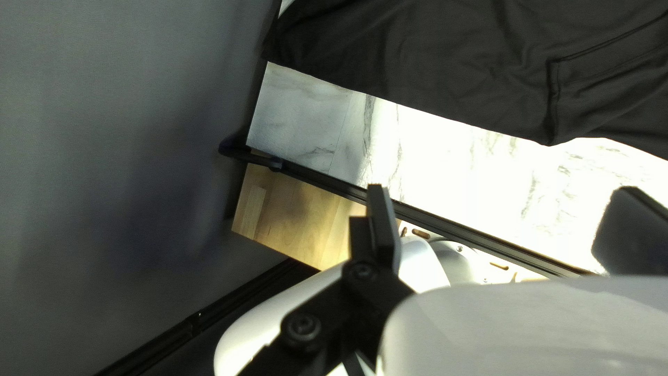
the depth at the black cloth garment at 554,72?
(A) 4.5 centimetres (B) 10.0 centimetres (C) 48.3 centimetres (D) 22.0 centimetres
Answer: C
